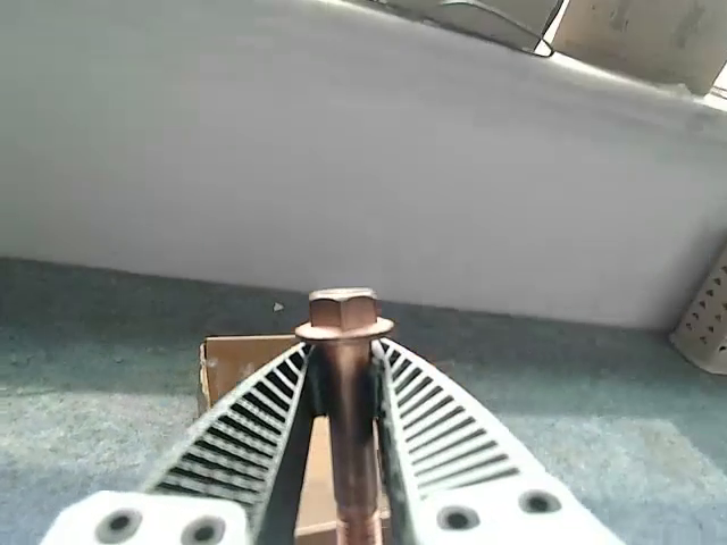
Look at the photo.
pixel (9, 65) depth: 15 in
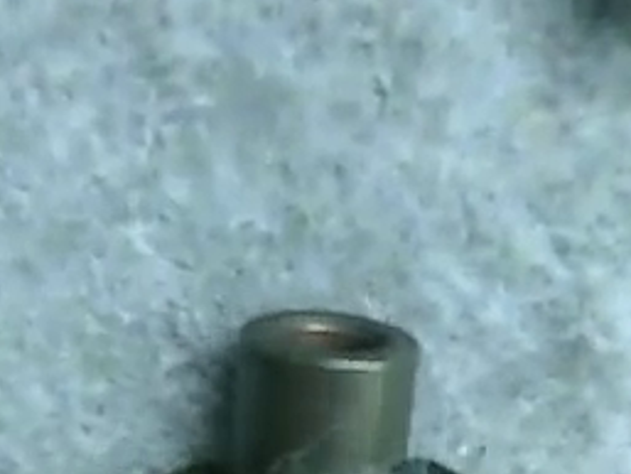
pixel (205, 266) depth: 5 in
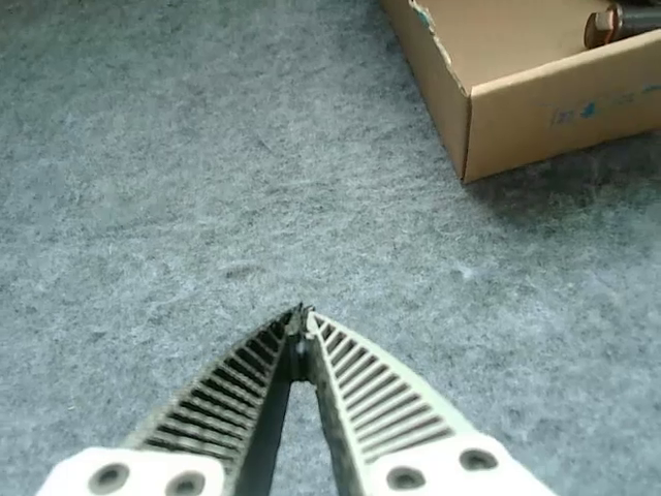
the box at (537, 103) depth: 6 in
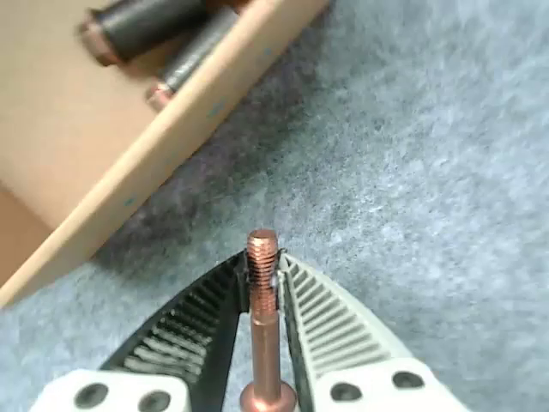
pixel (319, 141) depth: 6 in
